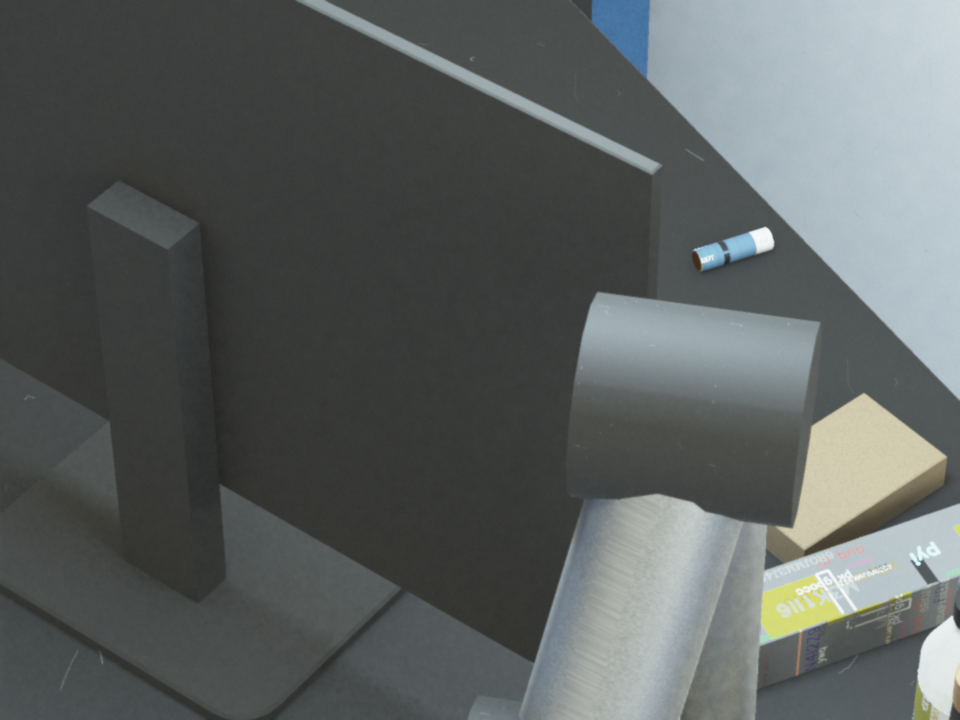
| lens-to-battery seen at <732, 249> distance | 2.2 m |
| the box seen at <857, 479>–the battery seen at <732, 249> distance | 0.2 m |
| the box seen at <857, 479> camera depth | 2.1 m |
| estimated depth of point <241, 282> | 1.9 m |
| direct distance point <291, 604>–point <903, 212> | 1.0 m |
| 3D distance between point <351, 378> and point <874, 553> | 0.3 m |
